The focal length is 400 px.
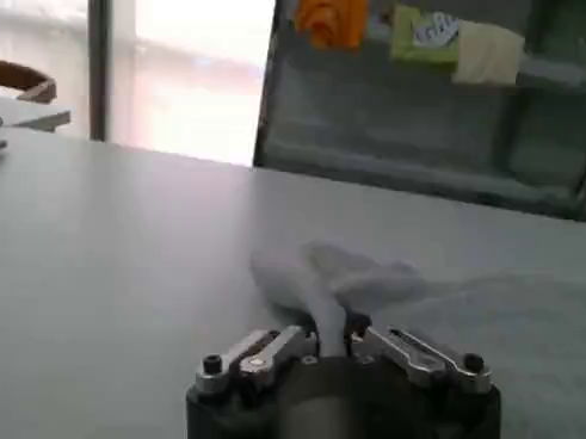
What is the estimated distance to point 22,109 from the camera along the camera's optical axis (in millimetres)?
690

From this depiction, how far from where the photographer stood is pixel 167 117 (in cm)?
167.1

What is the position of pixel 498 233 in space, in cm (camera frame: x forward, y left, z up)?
(52.3, -27.9, -1.9)

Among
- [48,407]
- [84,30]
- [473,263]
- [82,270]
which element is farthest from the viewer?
[84,30]

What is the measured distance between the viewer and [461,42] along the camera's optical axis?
1050 millimetres

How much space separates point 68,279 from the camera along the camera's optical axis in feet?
0.86

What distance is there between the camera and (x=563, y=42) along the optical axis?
4.062ft

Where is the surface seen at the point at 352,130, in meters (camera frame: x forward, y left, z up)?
(1.482, -0.226, 0.334)

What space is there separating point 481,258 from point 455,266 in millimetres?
55

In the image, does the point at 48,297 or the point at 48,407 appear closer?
the point at 48,407

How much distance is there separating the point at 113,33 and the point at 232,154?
2.122ft

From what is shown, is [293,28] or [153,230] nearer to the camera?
[153,230]

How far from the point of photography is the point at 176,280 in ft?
0.93

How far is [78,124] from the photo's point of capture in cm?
171.4

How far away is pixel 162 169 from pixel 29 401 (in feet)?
1.24

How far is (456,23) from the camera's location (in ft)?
3.43

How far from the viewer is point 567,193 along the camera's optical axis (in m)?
1.16

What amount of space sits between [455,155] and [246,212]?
1.25 metres

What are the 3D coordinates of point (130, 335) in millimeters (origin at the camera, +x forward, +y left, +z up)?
(223, 91, -66)

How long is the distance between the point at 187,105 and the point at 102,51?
0.38m

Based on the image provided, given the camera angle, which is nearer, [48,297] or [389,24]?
[48,297]

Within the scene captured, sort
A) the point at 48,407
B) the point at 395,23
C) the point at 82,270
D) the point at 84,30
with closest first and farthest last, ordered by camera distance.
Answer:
the point at 48,407 → the point at 82,270 → the point at 395,23 → the point at 84,30

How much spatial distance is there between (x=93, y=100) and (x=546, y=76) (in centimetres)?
164.8
